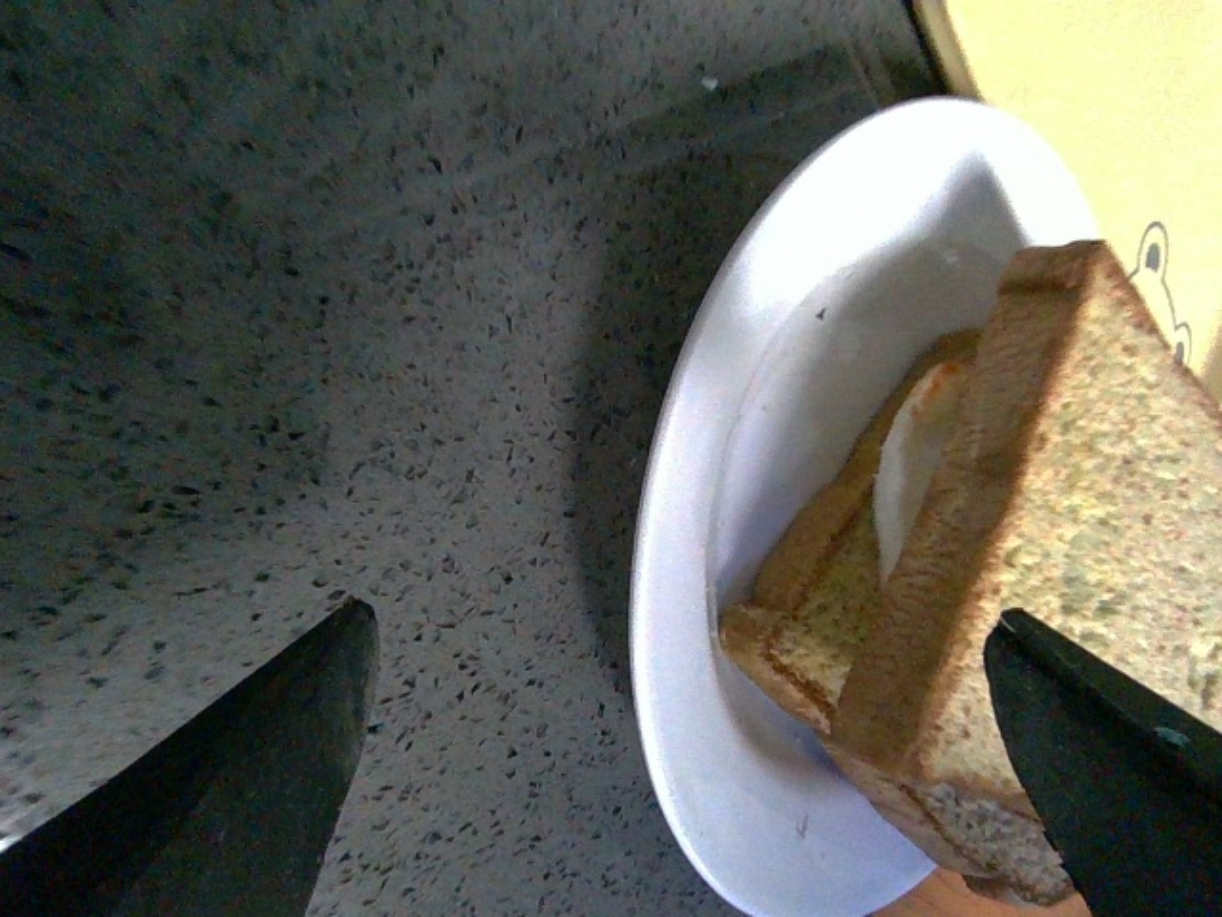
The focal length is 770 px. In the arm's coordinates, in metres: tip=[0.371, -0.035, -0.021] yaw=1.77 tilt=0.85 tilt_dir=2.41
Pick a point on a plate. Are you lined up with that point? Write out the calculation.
Plate: pixel (671, 574)
Where the gripper would land if it went straight down: (461, 568)
Error right in the image ≈ 0.029 m
Error up in the image ≈ 0.000 m
Image right, in the arm's axes = (cos(yaw), sin(yaw)) = (cos(1.77), sin(1.77)) = (-0.198, 0.980)
Image up, in the arm's axes = (-sin(yaw), cos(yaw)) = (-0.980, -0.198)
Move = error right * image right + error up * image up = 0.029 * (-0.198, 0.980) + 0.000 * (-0.980, -0.198) = (-0.006, 0.028) m
Target = tip + move = (0.371, -0.035) + (-0.006, 0.028) = (0.365, -0.007) m
Distance to move = sqrt((-0.006)^2 + 0.028^2) = 0.029 m
Lined up (within 0.02 m)? 0.029 >= 0.02, so no
